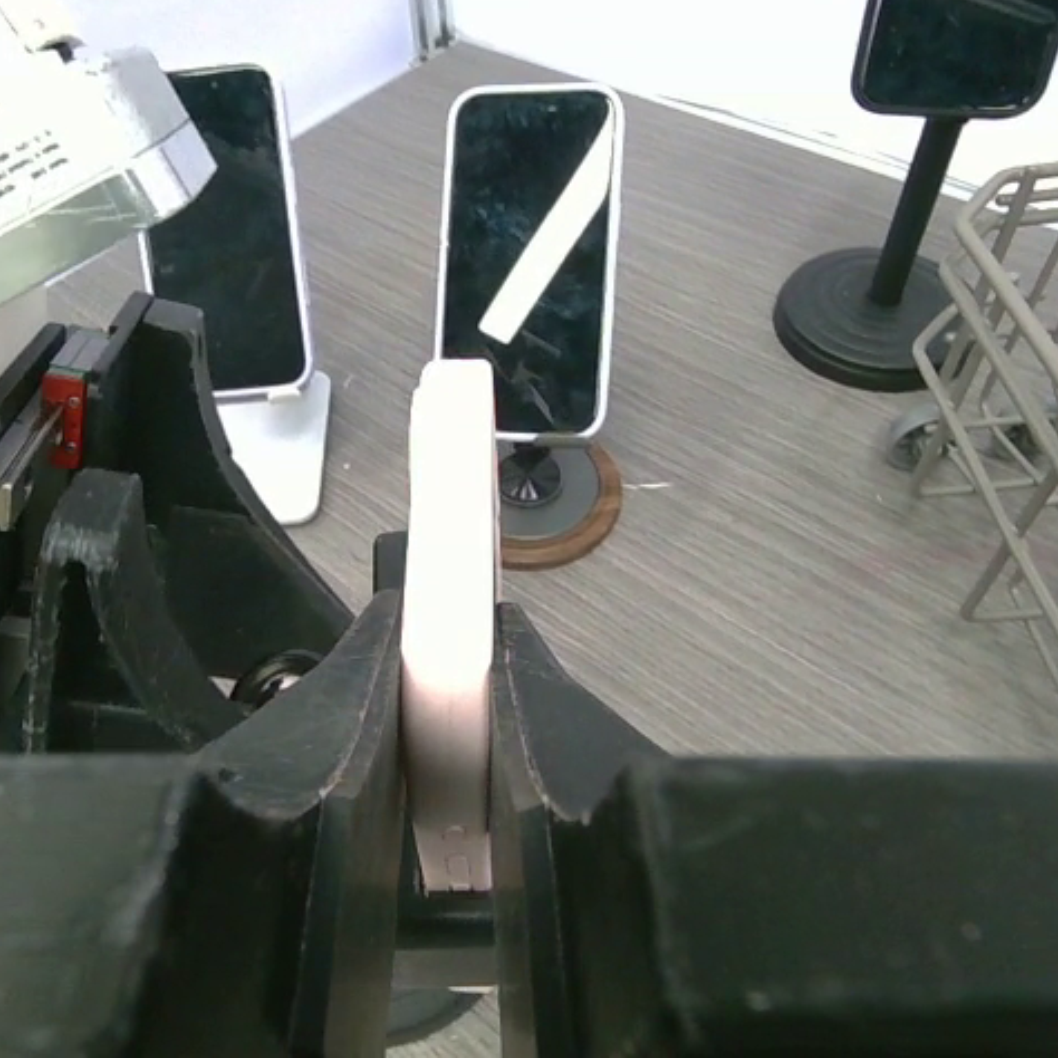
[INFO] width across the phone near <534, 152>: 3 in
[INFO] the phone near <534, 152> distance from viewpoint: 14 in
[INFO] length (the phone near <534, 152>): 6 in
